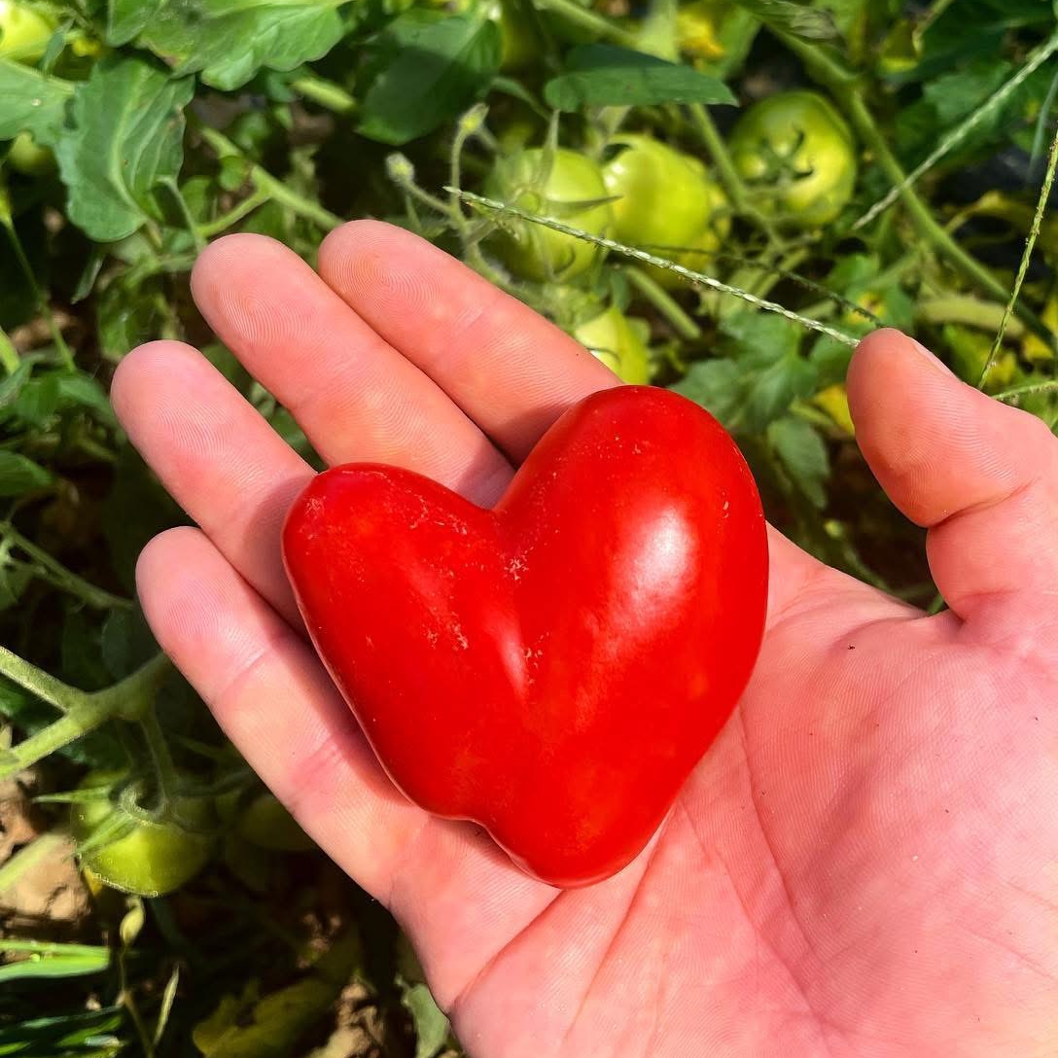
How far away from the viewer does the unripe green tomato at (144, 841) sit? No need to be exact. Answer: 625 mm
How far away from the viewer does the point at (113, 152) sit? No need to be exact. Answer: 609 mm
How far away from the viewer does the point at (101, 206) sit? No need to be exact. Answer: 603 mm
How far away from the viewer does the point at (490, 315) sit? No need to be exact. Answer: 617 mm
